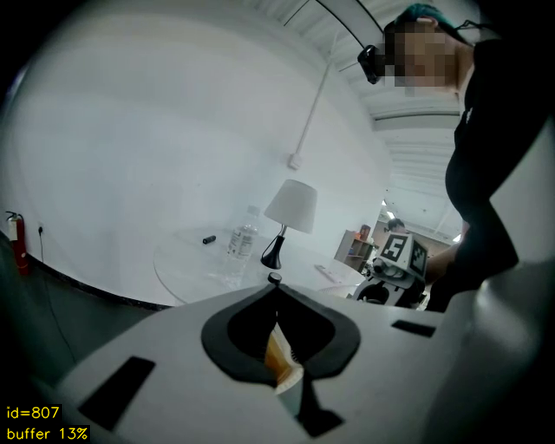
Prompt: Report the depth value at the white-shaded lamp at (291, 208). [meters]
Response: 0.46 m

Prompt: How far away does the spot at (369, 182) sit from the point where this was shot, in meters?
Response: 1.54 m

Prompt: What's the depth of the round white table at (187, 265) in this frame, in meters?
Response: 0.34 m

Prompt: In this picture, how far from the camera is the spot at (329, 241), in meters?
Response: 1.35 m

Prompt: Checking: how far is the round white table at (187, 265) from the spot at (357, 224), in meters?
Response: 1.87 m

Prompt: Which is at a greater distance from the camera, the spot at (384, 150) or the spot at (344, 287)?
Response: The spot at (384, 150)

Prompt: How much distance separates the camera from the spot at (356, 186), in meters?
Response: 1.37 m

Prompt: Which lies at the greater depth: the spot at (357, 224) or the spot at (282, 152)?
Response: The spot at (357, 224)

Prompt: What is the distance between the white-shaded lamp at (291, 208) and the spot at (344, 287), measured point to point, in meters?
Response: 0.49 m

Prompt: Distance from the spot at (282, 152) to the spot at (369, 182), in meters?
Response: 1.44 m

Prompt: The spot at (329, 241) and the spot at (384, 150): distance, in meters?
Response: 1.90 m

